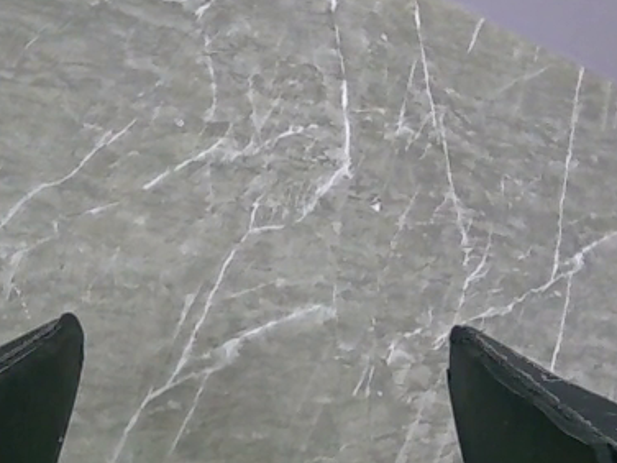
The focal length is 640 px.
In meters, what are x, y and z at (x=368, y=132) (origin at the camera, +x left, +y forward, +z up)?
(-0.053, 0.582, 0.088)

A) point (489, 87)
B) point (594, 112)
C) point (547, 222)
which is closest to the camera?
point (547, 222)

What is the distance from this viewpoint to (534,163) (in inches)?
26.30

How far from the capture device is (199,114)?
1.665 feet

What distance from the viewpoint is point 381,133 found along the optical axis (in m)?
0.588

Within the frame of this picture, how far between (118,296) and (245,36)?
0.264 meters

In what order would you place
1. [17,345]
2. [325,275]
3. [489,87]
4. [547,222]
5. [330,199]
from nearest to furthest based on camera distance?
[17,345]
[325,275]
[330,199]
[547,222]
[489,87]

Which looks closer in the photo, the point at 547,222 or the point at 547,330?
the point at 547,330

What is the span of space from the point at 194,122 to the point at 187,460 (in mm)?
253

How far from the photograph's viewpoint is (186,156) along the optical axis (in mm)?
486

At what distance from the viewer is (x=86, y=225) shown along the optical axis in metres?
0.429

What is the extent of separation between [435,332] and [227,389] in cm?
18.8

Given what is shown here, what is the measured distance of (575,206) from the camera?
0.671 metres

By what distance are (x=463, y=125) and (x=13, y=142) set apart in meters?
0.413

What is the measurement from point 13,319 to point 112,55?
22.1 cm

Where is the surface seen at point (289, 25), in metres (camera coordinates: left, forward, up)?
(0.018, 0.591, 0.186)

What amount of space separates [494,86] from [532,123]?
0.057 metres

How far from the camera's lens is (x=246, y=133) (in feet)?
1.708

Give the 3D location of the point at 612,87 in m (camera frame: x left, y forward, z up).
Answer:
(-0.368, 0.795, 0.174)

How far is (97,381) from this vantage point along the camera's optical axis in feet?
1.283

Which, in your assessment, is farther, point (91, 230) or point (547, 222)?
point (547, 222)

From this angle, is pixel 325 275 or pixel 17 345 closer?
pixel 17 345

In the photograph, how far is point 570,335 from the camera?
59.2 cm
